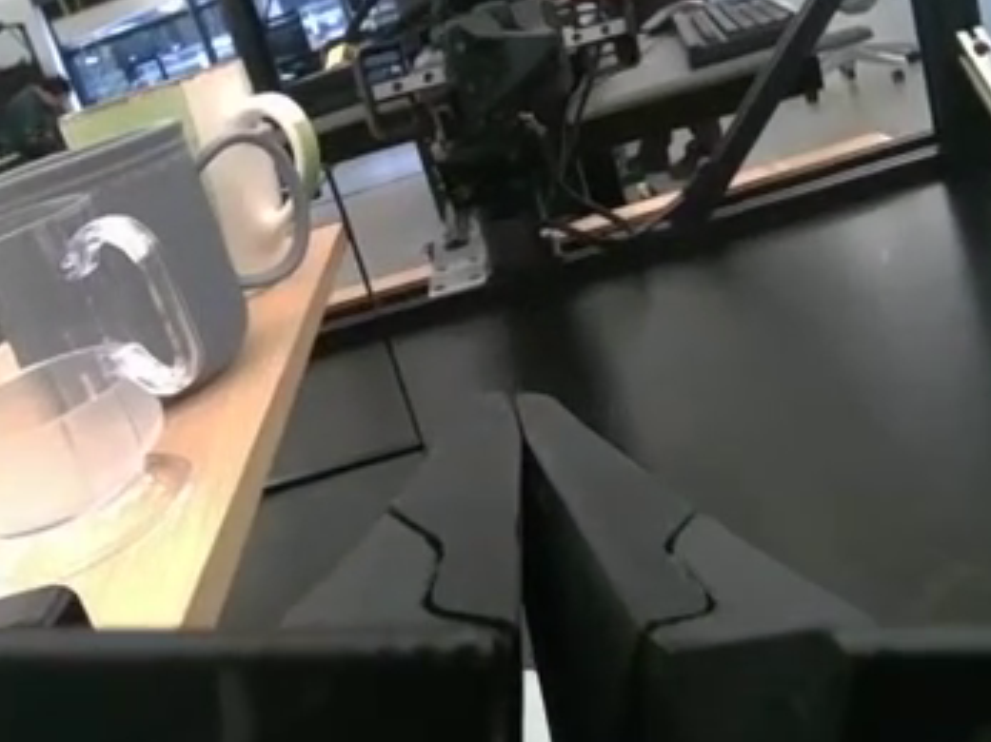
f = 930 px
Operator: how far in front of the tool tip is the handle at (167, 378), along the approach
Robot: Around 4.3 in to go.
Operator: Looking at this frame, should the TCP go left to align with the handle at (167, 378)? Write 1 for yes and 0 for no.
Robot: 1
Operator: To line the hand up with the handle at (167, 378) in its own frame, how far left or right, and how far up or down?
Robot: Shift 3.0 in to the left and 1.7 in down.
